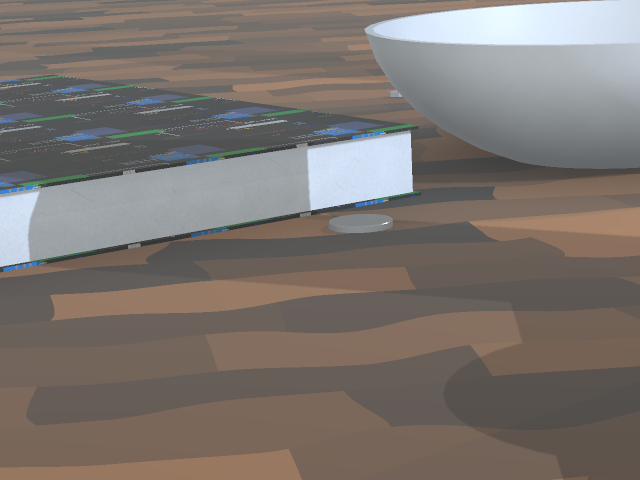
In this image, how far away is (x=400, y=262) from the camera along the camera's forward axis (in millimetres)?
445

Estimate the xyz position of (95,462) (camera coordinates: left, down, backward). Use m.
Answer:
(0.039, 0.039, -0.302)

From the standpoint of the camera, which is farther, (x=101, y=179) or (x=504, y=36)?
(x=504, y=36)

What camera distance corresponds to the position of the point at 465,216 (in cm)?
49.9

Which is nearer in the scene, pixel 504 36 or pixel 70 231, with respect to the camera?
pixel 70 231

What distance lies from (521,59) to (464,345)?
0.579 feet

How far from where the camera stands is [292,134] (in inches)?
20.65

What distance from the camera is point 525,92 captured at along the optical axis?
0.528 m

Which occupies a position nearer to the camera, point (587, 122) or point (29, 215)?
point (29, 215)

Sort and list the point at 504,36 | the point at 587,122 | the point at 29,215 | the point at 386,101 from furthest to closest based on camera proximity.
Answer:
the point at 386,101 > the point at 504,36 > the point at 587,122 > the point at 29,215

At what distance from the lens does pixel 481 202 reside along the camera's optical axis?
0.519m

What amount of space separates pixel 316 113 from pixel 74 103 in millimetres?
103

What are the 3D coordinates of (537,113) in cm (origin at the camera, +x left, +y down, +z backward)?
(-6.6, -3.9, -53.3)

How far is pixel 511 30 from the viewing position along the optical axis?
66.4cm

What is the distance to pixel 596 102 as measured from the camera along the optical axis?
0.523 meters

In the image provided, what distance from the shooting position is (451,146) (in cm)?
62.5

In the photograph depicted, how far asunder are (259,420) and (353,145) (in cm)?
20.8

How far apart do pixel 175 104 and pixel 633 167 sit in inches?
6.29

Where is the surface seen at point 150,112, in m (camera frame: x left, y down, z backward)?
(0.057, -0.043, -0.590)

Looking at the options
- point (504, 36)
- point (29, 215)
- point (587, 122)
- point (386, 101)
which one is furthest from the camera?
point (386, 101)

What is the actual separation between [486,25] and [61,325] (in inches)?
12.08

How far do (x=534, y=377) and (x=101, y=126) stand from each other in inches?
10.10

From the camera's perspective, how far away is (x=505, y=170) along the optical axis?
22.47 inches
